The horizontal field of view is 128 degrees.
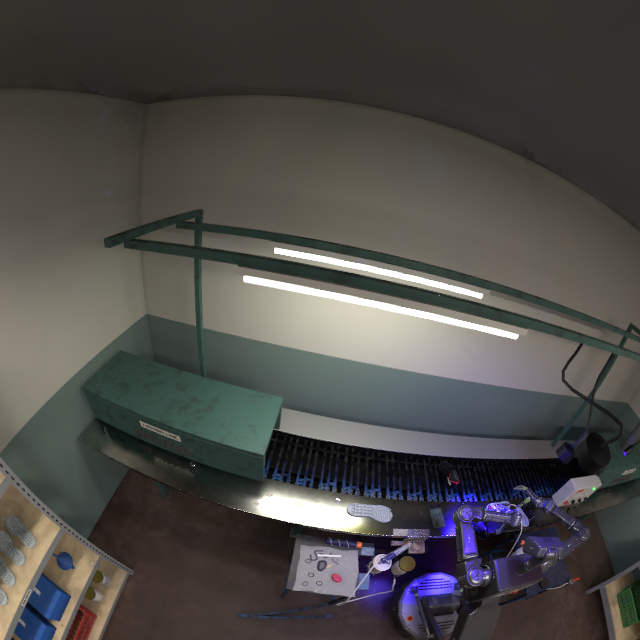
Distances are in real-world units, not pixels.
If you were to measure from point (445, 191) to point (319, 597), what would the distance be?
258.4cm

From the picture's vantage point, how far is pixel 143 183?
1.46 metres

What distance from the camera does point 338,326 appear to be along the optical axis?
5.762ft

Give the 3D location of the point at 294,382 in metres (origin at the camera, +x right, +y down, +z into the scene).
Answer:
(-0.182, 0.445, 2.009)

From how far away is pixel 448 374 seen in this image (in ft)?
5.98

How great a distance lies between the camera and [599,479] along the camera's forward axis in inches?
43.82

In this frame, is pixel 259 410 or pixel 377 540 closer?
pixel 259 410

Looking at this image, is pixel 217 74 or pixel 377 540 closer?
pixel 217 74

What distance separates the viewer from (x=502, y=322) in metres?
0.76

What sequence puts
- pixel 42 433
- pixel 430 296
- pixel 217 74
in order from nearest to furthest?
pixel 430 296 < pixel 217 74 < pixel 42 433

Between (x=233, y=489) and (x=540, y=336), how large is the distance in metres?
2.15

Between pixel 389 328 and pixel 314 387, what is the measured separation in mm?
694

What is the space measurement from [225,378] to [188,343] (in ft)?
1.27

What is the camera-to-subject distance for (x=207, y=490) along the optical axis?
1.21 m

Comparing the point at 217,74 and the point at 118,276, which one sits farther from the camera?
the point at 118,276

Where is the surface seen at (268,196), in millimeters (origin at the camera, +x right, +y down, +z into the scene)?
(-279, -669, 1442)

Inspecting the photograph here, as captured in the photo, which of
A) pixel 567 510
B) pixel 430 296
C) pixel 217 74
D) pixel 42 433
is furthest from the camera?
pixel 567 510

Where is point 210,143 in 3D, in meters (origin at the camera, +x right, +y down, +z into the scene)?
(-0.615, -0.991, 1.322)

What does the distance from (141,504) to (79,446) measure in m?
0.71

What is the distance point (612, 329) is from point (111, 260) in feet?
9.75

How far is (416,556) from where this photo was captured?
61.74 inches

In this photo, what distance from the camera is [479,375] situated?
70.74 inches

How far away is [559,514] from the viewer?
88.1 cm
